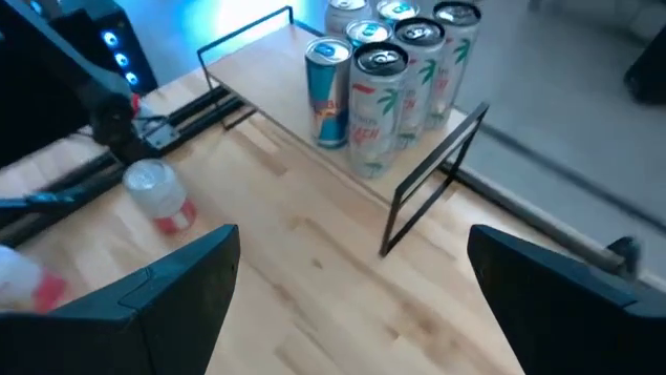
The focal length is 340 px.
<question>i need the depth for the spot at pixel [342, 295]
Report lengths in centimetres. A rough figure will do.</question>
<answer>approx. 50 cm</answer>
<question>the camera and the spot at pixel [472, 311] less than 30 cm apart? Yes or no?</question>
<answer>no</answer>
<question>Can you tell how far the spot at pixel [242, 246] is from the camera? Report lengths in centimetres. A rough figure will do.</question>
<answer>approx. 54 cm</answer>
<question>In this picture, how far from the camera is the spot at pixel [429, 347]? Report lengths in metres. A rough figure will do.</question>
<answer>approx. 0.45 m</answer>
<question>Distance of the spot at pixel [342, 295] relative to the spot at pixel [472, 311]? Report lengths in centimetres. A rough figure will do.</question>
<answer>approx. 18 cm</answer>
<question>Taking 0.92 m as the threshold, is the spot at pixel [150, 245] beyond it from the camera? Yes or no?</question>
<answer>no</answer>
